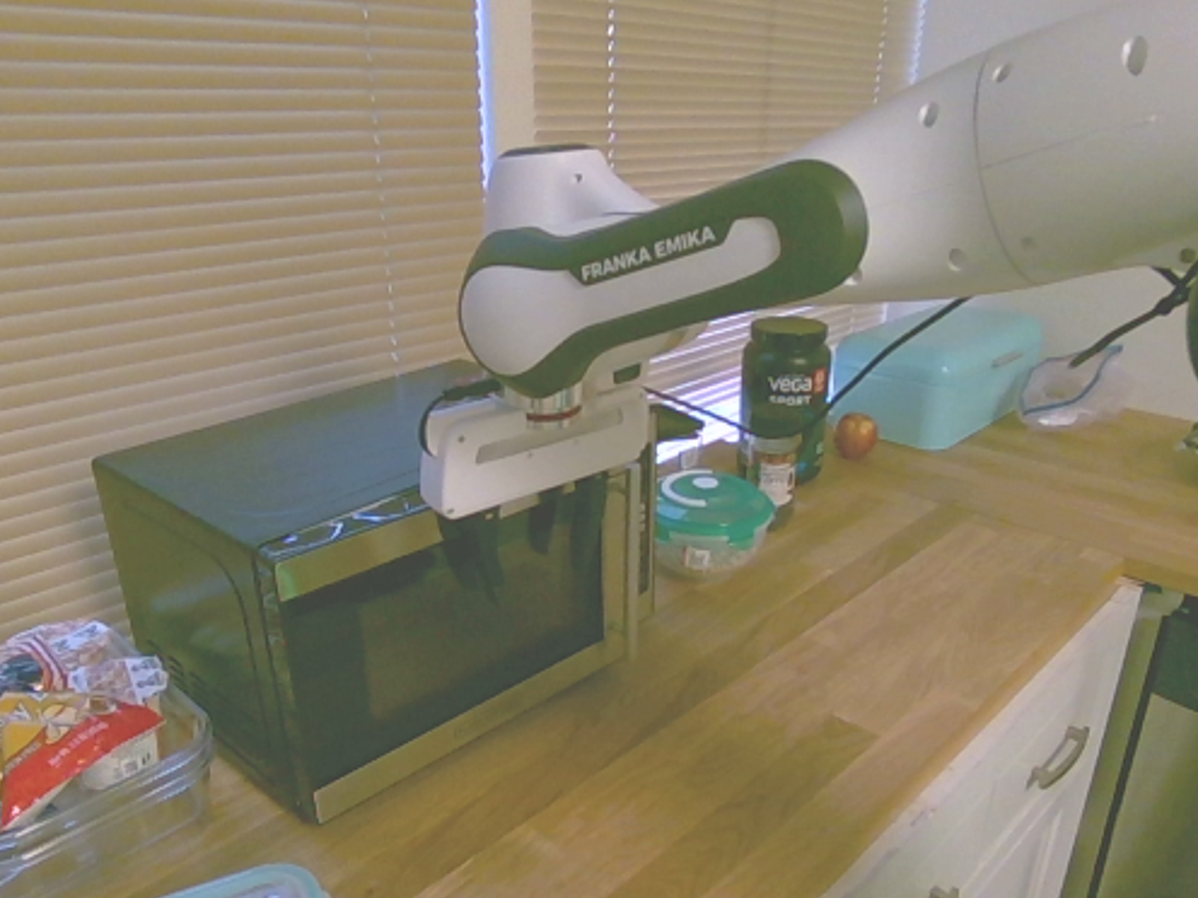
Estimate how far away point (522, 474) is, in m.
0.74
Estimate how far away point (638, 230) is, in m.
0.49
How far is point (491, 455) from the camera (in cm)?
71.4
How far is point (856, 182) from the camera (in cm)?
43.6
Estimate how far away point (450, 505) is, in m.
0.70
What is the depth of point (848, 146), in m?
0.44
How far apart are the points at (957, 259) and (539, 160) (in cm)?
29.4
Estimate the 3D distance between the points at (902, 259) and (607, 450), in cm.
37.0
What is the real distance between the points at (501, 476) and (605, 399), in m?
0.10
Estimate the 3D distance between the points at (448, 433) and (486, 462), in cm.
4.1
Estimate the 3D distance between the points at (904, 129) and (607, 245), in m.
0.15
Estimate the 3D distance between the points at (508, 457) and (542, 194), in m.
0.19
